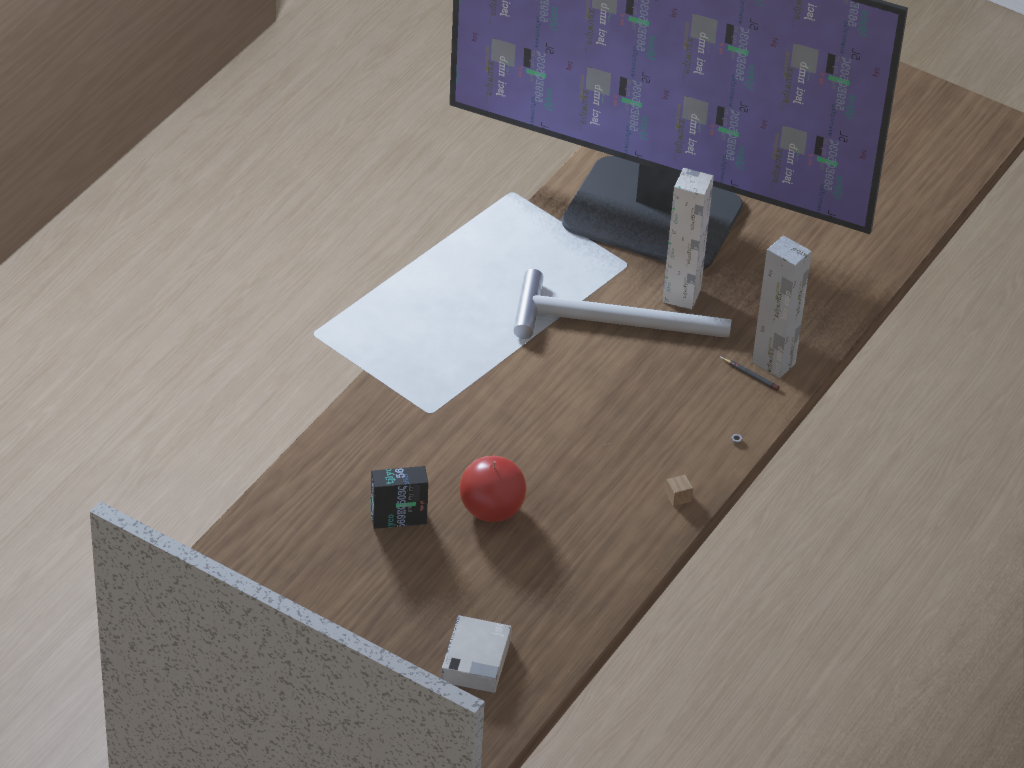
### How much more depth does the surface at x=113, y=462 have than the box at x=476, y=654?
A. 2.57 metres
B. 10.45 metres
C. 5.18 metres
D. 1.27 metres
D

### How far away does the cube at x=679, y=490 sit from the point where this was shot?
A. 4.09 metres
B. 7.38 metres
A

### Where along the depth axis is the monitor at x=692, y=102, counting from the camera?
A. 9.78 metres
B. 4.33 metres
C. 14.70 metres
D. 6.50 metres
B

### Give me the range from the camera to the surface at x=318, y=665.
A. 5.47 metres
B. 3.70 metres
B

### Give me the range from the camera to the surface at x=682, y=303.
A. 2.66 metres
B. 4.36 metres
B

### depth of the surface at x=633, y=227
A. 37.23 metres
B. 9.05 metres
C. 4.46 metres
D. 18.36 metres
C

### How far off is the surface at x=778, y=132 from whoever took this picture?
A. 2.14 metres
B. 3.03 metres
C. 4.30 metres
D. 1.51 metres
C

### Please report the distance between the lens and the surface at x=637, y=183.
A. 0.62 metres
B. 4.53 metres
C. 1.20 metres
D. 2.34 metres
B

